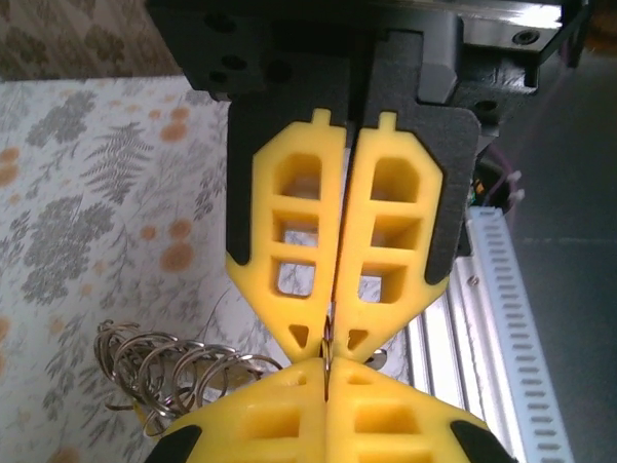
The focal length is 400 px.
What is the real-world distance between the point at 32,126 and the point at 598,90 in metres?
0.86

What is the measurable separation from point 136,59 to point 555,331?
0.76 metres

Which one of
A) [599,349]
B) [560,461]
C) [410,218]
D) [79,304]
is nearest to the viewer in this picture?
[410,218]

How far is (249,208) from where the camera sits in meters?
0.09

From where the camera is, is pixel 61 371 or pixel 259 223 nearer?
pixel 259 223

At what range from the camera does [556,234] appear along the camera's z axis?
0.45 metres

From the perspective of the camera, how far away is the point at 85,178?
55.1cm

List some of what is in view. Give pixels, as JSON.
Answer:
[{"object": "ring chain", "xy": [176, 371]}]

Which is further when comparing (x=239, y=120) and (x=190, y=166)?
(x=190, y=166)

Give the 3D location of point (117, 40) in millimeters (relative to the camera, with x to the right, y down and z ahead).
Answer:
(-327, -327, 688)

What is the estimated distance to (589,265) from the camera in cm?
43.0

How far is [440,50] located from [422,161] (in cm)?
2.4

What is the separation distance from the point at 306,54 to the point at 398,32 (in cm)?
2.1

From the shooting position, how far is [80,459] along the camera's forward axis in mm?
359

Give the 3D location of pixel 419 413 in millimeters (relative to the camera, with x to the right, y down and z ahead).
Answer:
(19, 31, 67)

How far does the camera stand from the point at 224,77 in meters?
0.11

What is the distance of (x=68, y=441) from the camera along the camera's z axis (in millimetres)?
368

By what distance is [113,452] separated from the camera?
360mm
